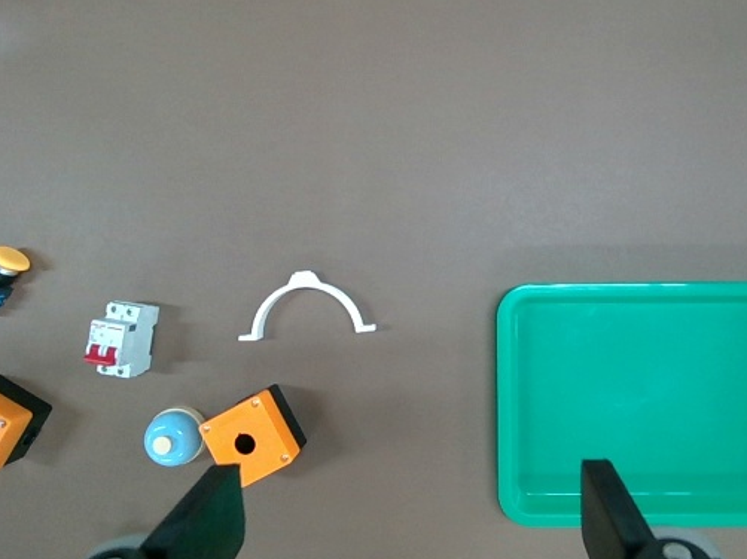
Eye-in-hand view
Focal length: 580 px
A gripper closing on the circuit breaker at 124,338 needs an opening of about 6.5 cm.
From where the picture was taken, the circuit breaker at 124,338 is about 59.5 cm away.
